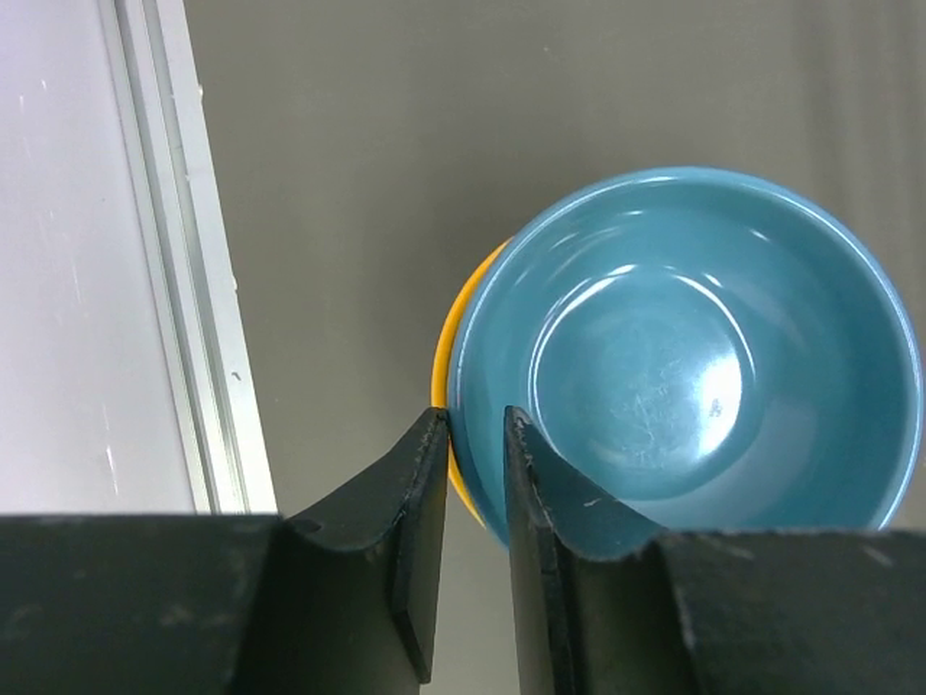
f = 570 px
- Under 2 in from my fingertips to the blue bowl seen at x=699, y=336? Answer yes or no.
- no
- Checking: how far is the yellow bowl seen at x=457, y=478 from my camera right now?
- approx. 6 in
